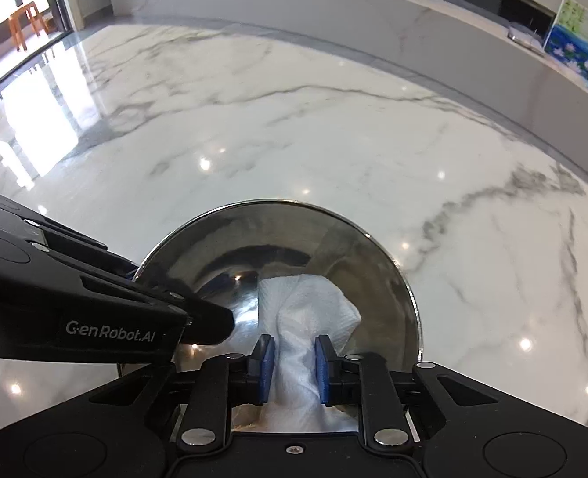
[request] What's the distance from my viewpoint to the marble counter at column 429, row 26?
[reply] 97.5cm
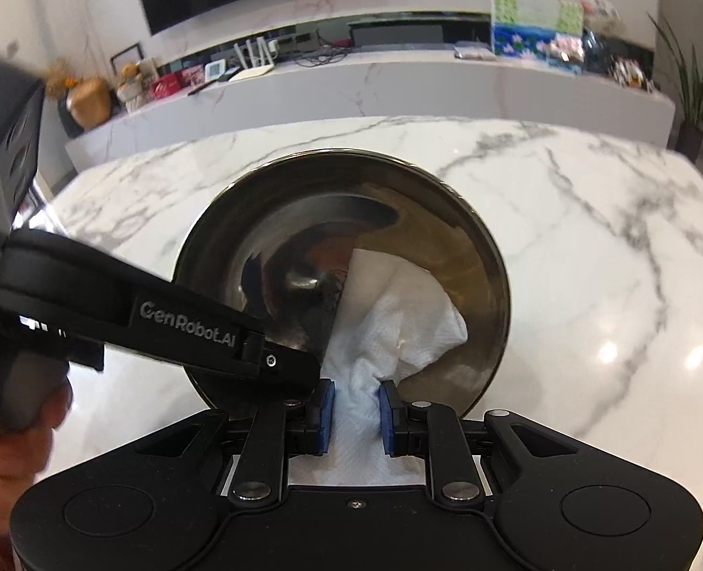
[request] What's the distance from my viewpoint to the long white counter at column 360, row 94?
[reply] 126.8cm
